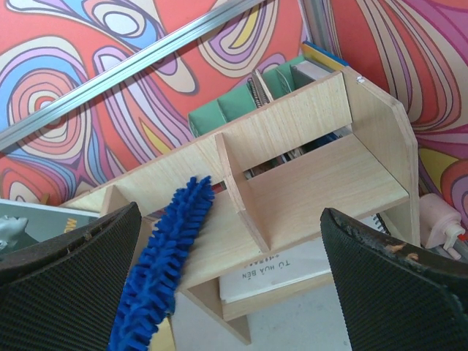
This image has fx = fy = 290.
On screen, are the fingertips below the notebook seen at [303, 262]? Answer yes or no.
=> No.
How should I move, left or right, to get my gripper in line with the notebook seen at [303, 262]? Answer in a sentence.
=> With respect to the fingers, the notebook seen at [303, 262] is located on the right.
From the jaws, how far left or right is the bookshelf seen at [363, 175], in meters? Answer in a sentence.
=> Lining my fingers up with the bookshelf seen at [363, 175] takes a sideways move of 0.18 m right.
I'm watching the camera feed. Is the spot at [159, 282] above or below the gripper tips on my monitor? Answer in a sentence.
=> The spot at [159, 282] appears below the gripper tips in the image.
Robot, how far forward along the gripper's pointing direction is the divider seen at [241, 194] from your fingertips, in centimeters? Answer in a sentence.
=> Ignoring sideways offset, the divider seen at [241, 194] is ahead of the fingertips along the tool axis by 12 cm.
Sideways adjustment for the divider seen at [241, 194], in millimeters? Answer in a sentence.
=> Relative to the jaws, the side-to-side position of the divider seen at [241, 194] is 10 mm right.
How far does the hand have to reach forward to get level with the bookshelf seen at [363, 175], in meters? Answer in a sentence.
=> Depth-wise, along the approach, the bookshelf seen at [363, 175] lies in front of the fingers by 0.17 m.
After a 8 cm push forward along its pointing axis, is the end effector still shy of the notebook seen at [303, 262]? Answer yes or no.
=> yes
